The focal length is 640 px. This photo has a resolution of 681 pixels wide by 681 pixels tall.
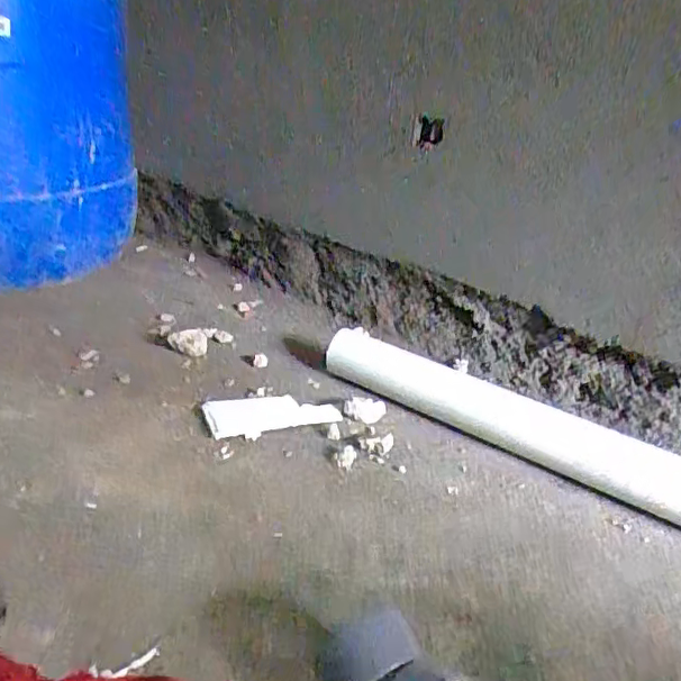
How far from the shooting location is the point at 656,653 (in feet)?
2.33

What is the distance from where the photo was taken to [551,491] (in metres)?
0.99

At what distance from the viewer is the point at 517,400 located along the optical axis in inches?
43.53

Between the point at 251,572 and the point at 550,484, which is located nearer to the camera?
the point at 251,572

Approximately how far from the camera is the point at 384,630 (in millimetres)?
709

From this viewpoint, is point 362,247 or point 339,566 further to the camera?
point 362,247

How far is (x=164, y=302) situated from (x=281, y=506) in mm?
954

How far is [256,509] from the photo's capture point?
88.4 centimetres

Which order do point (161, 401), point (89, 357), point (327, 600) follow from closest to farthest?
point (327, 600) → point (161, 401) → point (89, 357)

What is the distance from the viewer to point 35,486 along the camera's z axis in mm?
889

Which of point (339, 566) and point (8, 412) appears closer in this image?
point (339, 566)

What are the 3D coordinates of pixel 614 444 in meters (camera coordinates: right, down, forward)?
(0.431, 0.164, 1.012)

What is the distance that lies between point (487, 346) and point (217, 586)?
76.2 centimetres

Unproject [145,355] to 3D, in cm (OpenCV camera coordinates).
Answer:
(-37.5, 2.9, 123.4)

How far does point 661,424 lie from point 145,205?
1.39 metres

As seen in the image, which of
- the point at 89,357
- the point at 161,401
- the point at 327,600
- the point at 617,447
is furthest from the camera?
the point at 89,357

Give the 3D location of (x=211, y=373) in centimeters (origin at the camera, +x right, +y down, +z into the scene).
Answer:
(-26.0, 6.7, 129.8)

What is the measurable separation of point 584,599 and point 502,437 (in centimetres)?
36.0

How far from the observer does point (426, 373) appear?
3.924 feet

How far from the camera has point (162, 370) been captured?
3.912ft

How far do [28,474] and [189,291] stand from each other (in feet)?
2.73

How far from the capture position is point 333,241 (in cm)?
141.9

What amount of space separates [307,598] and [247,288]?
1048mm
